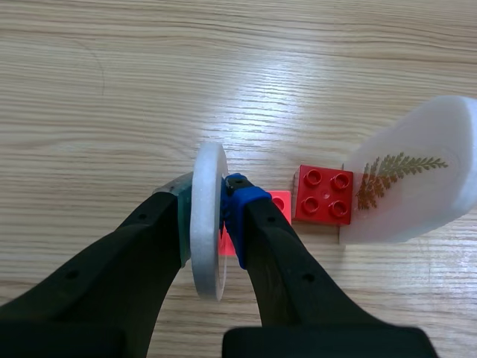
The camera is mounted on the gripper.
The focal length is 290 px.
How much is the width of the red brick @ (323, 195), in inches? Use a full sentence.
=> The physical width of the red brick @ (323, 195) comes out to 1.3 inches.
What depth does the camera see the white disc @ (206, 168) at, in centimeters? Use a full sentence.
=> The z-distance from the camera to the white disc @ (206, 168) is 10.0 centimeters.
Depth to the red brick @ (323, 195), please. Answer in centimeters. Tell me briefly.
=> The red brick @ (323, 195) sits 17.3 centimeters from the camera.
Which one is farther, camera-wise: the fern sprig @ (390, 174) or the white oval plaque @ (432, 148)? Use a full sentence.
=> When the fern sprig @ (390, 174) and the white oval plaque @ (432, 148) are compared by camera distance, the farther is the fern sprig.
